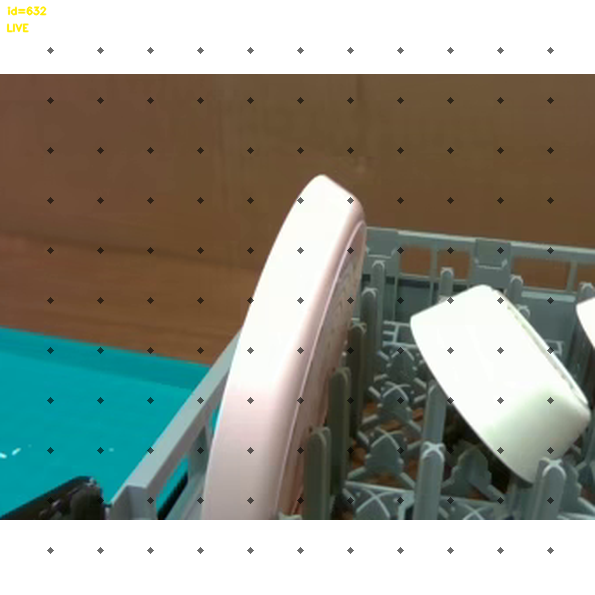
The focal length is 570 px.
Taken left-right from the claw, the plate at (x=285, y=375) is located three centimetres to the left.
